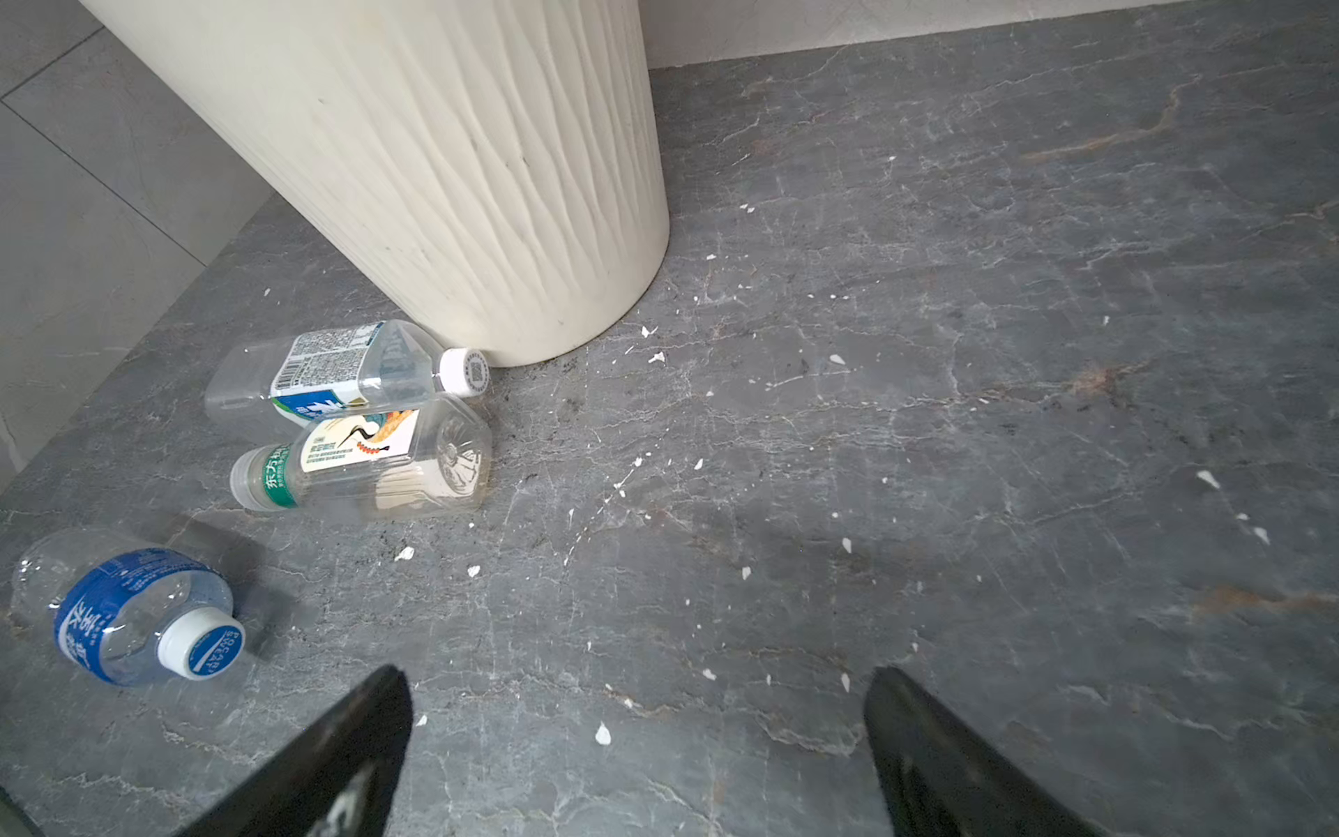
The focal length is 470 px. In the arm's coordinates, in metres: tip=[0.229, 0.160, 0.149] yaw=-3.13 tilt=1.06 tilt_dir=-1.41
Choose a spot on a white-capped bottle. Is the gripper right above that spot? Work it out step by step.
White-capped bottle: at (286, 381)
Where the gripper would land: (714, 715)
Offset right in the image ~ -0.249 m
Offset up in the image ~ 0.175 m
Image right, in the arm's axes = (cos(yaw), sin(yaw)) = (cos(-3.13), sin(-3.13)) = (-1.000, -0.012)
Image up, in the arm's axes = (-sin(yaw), cos(yaw)) = (0.012, -1.000)
Move = offset right * image right + offset up * image up = -0.249 * (-1.000, -0.012) + 0.175 * (0.012, -1.000) = (0.251, -0.172) m
New position = tip + move = (0.229, 0.160) + (0.251, -0.172) = (0.480, -0.012) m
Length of the move = sqrt(0.251**2 + (-0.172)**2) = 0.304 m
Lined up (within 0.02 m)? 0.304 >= 0.02, so no
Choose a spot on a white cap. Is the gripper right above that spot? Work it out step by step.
White cap: at (202, 640)
Where the gripper would land: (714, 715)
Offset right in the image ~ -0.265 m
Offset up in the image ~ 0.036 m
Image right, in the arm's axes = (cos(yaw), sin(yaw)) = (cos(-3.13), sin(-3.13)) = (-1.000, -0.012)
Image up, in the arm's axes = (-sin(yaw), cos(yaw)) = (0.012, -1.000)
Move = offset right * image right + offset up * image up = -0.265 * (-1.000, -0.012) + 0.036 * (0.012, -1.000) = (0.265, -0.033) m
New position = tip + move = (0.229, 0.160) + (0.265, -0.033) = (0.494, 0.127) m
Length of the move = sqrt(0.265**2 + (-0.033)**2) = 0.267 m
Lined up (within 0.02 m)? 0.267 >= 0.02, so no
